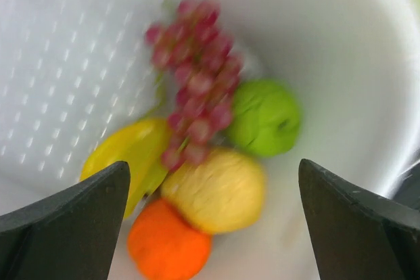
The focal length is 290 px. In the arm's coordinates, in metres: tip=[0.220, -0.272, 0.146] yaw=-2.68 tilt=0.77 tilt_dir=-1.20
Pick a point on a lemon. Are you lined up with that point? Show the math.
Lemon: at (216, 190)
Going straight down, the gripper lands at: (205, 143)
Error right in the picture ≈ 0.008 m
Error up in the picture ≈ -0.036 m
Picture right, in the arm's axes = (cos(yaw), sin(yaw)) = (cos(-2.68), sin(-2.68)) = (-0.895, -0.445)
Picture up, in the arm's axes = (-sin(yaw), cos(yaw)) = (0.445, -0.895)
Move = error right × picture right + error up × picture up = 0.008 × (-0.895, -0.445) + (-0.036) × (0.445, -0.895) = (-0.023, 0.029) m
New position = tip + move = (0.220, -0.272) + (-0.023, 0.029) = (0.197, -0.243) m
Distance to move = √((-0.023)² + 0.029²) = 0.037 m
Lined up (within 0.02 m)? 0.037 ≥ 0.02, so no
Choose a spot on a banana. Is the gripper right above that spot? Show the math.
Banana: at (125, 149)
Going straight down, the gripper lands at: (205, 143)
Error right in the picture ≈ -0.063 m
Error up in the picture ≈ -0.005 m
Picture right, in the arm's axes = (cos(yaw), sin(yaw)) = (cos(-2.68), sin(-2.68)) = (-0.895, -0.445)
Picture up, in the arm's axes = (-sin(yaw), cos(yaw)) = (0.445, -0.895)
Move = error right × picture right + error up × picture up = -0.063 × (-0.895, -0.445) + (-0.005) × (0.445, -0.895) = (0.054, 0.033) m
New position = tip + move = (0.220, -0.272) + (0.054, 0.033) = (0.274, -0.239) m
Distance to move = √(0.054² + 0.033²) = 0.063 m
Lined up (within 0.02 m)? 0.063 ≥ 0.02, so no
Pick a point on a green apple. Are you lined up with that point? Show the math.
Green apple: at (263, 117)
Going straight down, the gripper lands at: (205, 143)
Error right in the picture ≈ 0.045 m
Error up in the picture ≈ 0.020 m
Picture right, in the arm's axes = (cos(yaw), sin(yaw)) = (cos(-2.68), sin(-2.68)) = (-0.895, -0.445)
Picture up, in the arm's axes = (-sin(yaw), cos(yaw)) = (0.445, -0.895)
Move = error right × picture right + error up × picture up = 0.045 × (-0.895, -0.445) + 0.020 × (0.445, -0.895) = (-0.031, -0.038) m
New position = tip + move = (0.220, -0.272) + (-0.031, -0.038) = (0.189, -0.310) m
Distance to move = √((-0.031)² + (-0.038)²) = 0.049 m
Lined up (within 0.02 m)? 0.049 ≥ 0.02, so no
